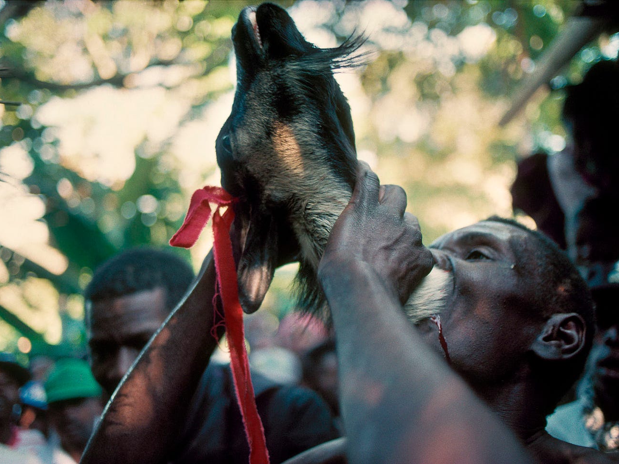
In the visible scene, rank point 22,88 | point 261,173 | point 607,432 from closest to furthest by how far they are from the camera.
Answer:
point 261,173 < point 607,432 < point 22,88

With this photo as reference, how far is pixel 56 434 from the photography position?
4011 millimetres

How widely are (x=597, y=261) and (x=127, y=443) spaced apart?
3.17 m

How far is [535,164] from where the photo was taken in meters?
4.30

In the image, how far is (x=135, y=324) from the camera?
2528 mm

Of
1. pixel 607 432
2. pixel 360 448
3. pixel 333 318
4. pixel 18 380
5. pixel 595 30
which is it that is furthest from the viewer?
pixel 18 380

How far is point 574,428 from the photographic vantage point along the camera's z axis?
2611 mm

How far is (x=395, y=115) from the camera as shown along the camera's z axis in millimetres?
10291

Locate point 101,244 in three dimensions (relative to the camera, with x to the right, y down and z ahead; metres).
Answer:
(-3.98, 0.24, 9.12)

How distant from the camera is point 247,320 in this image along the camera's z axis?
733 cm

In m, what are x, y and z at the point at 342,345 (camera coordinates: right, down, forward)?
(0.07, 0.23, 0.98)

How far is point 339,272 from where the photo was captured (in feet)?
3.57

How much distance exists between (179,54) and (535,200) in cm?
511

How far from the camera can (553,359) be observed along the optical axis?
1597 millimetres

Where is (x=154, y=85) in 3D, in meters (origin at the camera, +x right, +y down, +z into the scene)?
(-2.28, -2.15, 7.02)

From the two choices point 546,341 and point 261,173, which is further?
point 546,341

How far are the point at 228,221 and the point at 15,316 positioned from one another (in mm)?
7580

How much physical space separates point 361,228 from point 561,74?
15.2 feet

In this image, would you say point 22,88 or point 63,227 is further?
point 63,227

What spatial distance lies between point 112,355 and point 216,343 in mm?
1093

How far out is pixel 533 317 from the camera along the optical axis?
64.1 inches

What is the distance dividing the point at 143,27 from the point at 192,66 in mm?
826

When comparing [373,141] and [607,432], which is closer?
[607,432]
